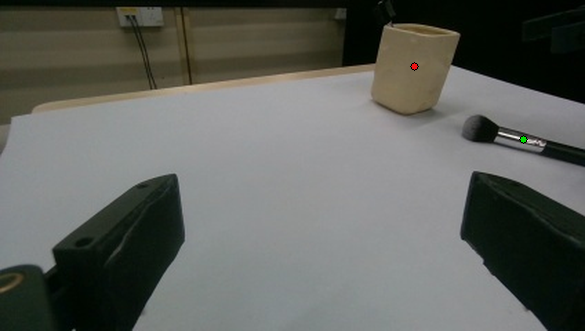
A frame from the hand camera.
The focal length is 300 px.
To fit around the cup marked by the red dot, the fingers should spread 3.8 inches.
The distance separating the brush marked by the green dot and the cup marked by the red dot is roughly 6.1 inches.
